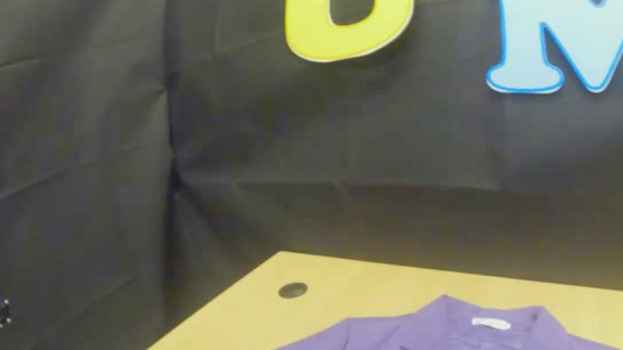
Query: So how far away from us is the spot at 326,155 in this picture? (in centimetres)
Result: Approximately 70.8 centimetres.
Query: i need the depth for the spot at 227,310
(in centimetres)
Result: I'd estimate 59.7 centimetres.
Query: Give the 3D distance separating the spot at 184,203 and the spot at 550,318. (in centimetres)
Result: I get 93.1 centimetres.
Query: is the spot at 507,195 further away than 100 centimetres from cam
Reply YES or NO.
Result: NO
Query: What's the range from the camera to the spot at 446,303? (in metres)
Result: Approximately 0.476 metres.
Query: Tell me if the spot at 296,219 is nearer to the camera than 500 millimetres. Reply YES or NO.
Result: NO
